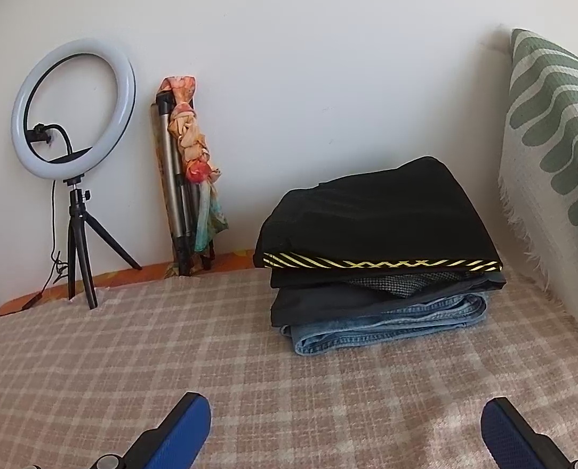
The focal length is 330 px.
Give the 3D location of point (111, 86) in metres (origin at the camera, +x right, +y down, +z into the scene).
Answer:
(-0.319, -0.275, 0.480)

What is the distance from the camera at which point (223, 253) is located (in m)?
0.605

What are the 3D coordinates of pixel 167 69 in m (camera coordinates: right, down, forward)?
(-0.212, -0.286, 0.480)

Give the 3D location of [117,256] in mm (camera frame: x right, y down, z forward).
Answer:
(-355, 28, 610)

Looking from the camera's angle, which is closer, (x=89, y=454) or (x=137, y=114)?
(x=89, y=454)

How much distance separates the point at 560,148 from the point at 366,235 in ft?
1.129

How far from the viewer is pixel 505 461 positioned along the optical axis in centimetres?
6.0

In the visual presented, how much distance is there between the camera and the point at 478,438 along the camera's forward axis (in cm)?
19.0

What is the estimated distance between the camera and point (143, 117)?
0.509 meters

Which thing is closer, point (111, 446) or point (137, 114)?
point (111, 446)

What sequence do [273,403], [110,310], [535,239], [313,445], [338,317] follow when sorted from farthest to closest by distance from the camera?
[110,310] > [535,239] > [338,317] > [273,403] > [313,445]

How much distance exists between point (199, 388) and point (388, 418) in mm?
187

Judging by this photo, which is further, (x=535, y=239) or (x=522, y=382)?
(x=535, y=239)

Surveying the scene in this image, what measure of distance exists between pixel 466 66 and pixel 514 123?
0.138 metres

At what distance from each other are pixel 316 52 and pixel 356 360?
1.498ft

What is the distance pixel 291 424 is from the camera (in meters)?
0.244

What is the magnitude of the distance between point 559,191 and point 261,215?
487mm

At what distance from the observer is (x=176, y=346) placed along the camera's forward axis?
0.365 meters

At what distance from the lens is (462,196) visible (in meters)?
0.360

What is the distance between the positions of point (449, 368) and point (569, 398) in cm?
13.4

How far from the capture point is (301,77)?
1.609 ft

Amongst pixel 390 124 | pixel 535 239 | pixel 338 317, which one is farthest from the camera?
pixel 390 124

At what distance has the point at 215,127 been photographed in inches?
20.52
